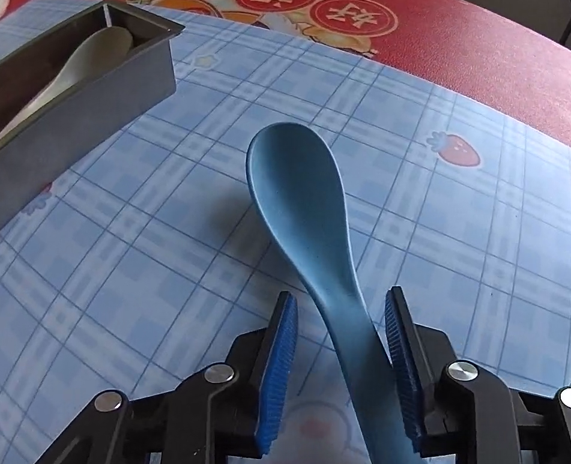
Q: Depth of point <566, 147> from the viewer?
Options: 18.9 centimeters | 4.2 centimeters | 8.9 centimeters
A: 18.9 centimeters
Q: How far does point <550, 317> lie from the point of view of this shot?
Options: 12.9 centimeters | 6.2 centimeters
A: 12.9 centimeters
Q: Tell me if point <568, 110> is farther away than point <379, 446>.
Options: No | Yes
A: Yes
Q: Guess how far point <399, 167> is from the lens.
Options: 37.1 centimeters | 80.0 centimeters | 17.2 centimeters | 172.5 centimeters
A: 17.2 centimeters
